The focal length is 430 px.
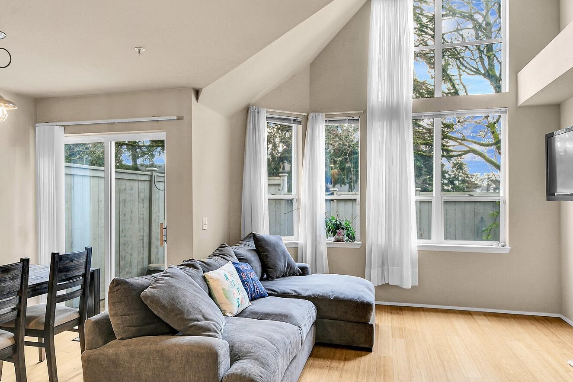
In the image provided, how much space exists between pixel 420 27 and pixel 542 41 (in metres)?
1.32

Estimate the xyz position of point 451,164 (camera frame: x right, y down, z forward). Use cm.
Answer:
(195, -32, 526)

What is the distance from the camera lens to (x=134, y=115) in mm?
4063

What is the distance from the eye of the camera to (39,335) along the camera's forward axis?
279 centimetres

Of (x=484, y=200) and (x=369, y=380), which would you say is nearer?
(x=369, y=380)

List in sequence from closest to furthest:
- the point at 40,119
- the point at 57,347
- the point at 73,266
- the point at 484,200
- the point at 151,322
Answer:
the point at 151,322
the point at 73,266
the point at 57,347
the point at 40,119
the point at 484,200

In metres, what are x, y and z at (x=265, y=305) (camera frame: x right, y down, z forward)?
(-0.17, 0.90, 3.38)

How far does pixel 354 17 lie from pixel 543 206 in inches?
121

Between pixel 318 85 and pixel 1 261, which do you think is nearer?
pixel 1 261

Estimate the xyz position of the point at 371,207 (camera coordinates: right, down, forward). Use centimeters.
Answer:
(99, 19, 517)

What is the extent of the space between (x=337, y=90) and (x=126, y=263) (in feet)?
10.6

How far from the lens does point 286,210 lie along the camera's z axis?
5426 mm

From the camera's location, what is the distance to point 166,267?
4065mm

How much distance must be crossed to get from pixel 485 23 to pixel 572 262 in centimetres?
283

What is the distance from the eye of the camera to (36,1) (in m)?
2.21

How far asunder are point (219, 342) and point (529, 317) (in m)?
4.03

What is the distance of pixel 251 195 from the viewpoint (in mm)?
4972

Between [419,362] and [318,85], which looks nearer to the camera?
[419,362]

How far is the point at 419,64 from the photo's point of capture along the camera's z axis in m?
5.44

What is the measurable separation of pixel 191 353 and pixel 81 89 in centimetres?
291

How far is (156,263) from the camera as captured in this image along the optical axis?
4.11 meters

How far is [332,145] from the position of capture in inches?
217

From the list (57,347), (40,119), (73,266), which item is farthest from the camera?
(40,119)
